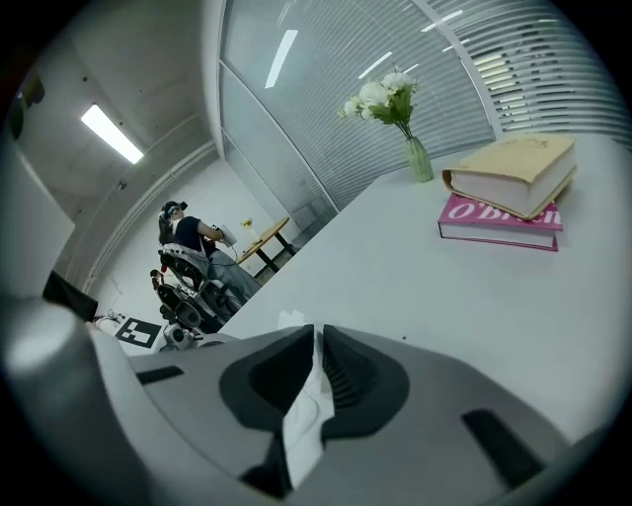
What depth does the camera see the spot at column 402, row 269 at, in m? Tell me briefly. Estimated at 0.20 metres.
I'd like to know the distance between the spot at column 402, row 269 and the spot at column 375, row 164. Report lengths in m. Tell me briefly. My estimate is 0.72 metres.
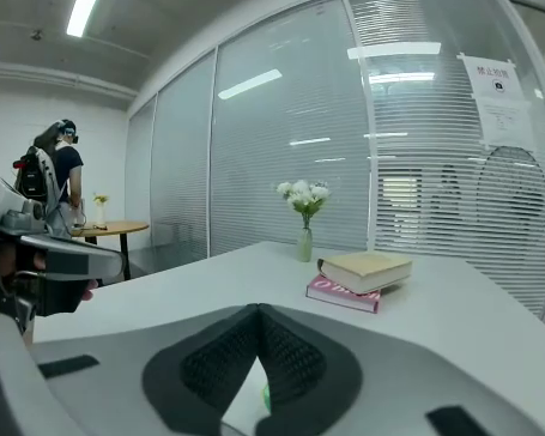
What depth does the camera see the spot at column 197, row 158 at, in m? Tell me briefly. Estimated at 1.38 metres.
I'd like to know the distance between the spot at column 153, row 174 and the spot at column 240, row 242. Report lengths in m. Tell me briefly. My estimate is 1.47 metres.
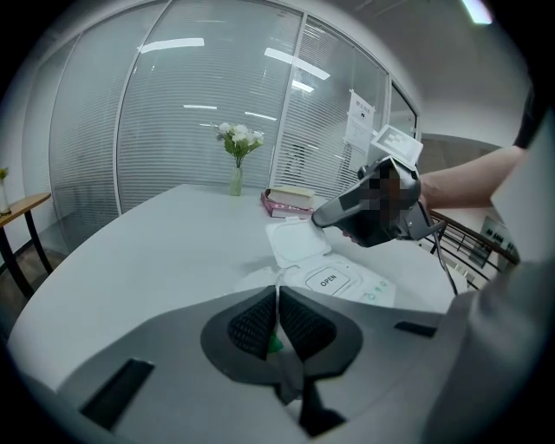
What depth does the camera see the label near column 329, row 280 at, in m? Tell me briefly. Estimated at 0.13 metres.
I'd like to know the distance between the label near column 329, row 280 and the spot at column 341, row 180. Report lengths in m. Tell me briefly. My estimate is 1.12 metres.
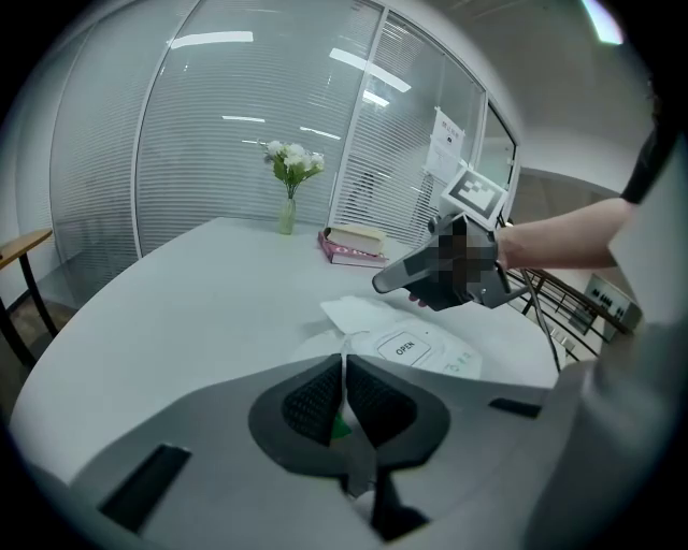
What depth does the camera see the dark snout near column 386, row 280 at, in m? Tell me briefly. Estimated at 0.19 metres.
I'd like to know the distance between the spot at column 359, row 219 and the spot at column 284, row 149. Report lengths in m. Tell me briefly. My estimate is 0.58 metres.
